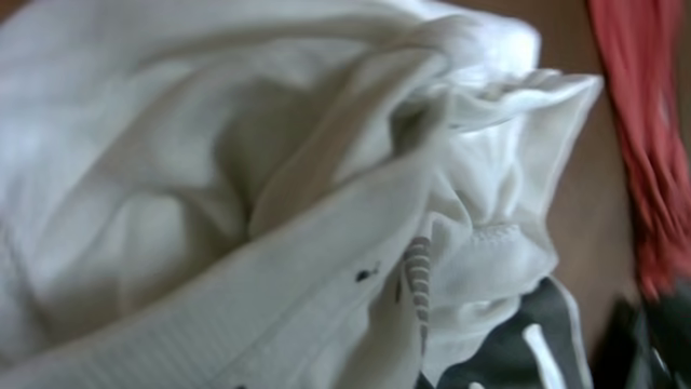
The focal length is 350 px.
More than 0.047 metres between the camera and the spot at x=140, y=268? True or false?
true
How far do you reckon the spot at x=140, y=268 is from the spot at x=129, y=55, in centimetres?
5.1 centimetres
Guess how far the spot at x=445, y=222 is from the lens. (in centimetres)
16.4 centimetres
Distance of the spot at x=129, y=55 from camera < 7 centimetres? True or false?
false
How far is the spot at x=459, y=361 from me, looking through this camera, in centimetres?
17.6 centimetres
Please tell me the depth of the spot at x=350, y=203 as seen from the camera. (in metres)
0.117 metres
